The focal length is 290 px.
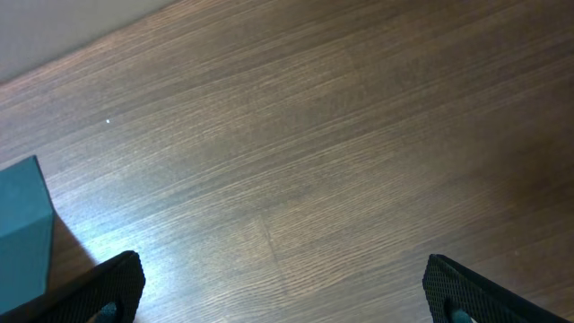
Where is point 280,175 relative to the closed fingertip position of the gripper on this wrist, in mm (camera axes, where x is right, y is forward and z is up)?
(-4, 239, 18)

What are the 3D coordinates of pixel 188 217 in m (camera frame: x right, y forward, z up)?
(-0.110, 0.336, -0.066)

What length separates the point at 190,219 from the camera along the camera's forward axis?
33.5cm

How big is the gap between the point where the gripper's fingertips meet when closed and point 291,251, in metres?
0.24

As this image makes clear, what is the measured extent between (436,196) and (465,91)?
12.6cm

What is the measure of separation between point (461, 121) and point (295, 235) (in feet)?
0.75

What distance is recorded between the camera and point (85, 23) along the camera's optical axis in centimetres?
33.9

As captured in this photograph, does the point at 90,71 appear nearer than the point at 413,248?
No

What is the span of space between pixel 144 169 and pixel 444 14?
15.80 inches

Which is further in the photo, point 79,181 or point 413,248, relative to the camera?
point 79,181

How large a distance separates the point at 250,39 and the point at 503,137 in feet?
1.03

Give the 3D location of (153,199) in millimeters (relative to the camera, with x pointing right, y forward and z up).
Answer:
(-153, 340, -46)

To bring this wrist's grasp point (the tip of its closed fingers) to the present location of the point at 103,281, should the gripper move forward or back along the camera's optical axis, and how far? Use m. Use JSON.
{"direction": "back", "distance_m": 0.020}

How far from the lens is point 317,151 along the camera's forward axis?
0.33 m

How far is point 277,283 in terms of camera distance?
0.32 m

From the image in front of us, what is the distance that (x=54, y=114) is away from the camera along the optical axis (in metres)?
0.36

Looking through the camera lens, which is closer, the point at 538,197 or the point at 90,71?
the point at 538,197

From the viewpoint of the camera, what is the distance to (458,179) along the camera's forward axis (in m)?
0.32

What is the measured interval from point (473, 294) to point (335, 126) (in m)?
0.28

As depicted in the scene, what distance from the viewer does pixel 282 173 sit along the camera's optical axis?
0.33m

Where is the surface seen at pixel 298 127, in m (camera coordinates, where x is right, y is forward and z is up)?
(0.016, 0.339, 0.038)

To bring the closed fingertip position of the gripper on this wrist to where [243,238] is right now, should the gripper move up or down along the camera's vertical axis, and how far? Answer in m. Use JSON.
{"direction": "down", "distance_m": 0.053}

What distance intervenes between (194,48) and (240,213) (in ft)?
0.69

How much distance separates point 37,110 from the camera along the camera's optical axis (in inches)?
14.25

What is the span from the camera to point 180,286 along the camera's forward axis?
328 millimetres
